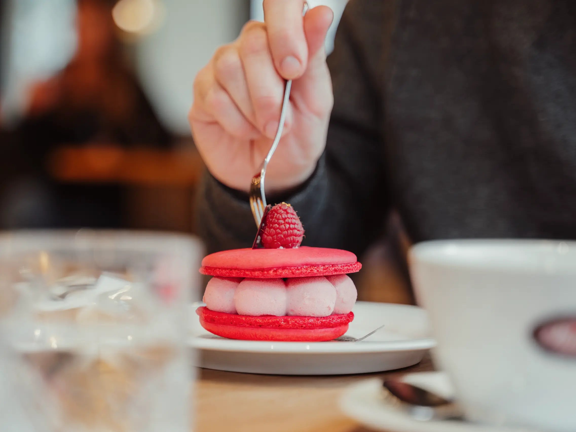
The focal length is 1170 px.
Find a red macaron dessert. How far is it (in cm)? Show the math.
Pixel: (279, 287)
Opposite edges: (205, 293), (352, 282)
Size in pixels = sqrt((352 - 205)^2 + (293 - 282)^2) = 147 px
Real size: about 7.5 cm
Distance = focal length * real size / size in pixels = 1170 * 7.5 / 147 = 59.7 cm
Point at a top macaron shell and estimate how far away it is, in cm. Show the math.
Pixel: (279, 263)
Opposite edges: (200, 267), (358, 263)
Size in pixels = sqrt((358 - 200)^2 + (267 - 263)^2) = 158 px
Real size: about 8.0 cm
Distance = focal length * real size / size in pixels = 1170 * 8.0 / 158 = 59.2 cm
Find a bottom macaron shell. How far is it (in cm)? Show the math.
Pixel: (274, 326)
Opposite edges: (201, 324), (347, 329)
Size in pixels = sqrt((347 - 201)^2 + (329 - 324)^2) = 146 px
Real size: about 7.4 cm
Distance = focal length * real size / size in pixels = 1170 * 7.4 / 146 = 59.3 cm
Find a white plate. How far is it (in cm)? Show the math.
Pixel: (327, 355)
Opposite edges: (202, 359), (432, 341)
Size in pixels = sqrt((432 - 202)^2 + (359 - 341)^2) = 231 px
Real size: about 10.9 cm
Distance = focal length * real size / size in pixels = 1170 * 10.9 / 231 = 55.2 cm
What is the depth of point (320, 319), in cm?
59.5
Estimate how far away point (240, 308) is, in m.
0.594
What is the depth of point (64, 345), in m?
0.397
